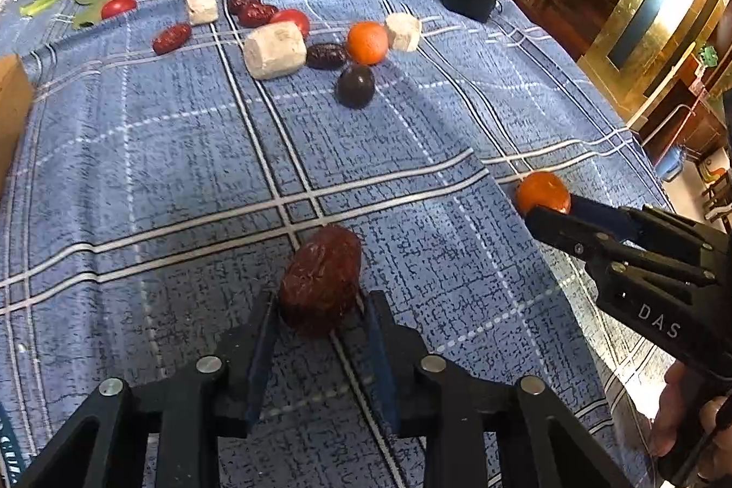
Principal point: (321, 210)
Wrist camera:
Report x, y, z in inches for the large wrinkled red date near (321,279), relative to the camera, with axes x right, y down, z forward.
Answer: (0.0, 0.9, 4.4)
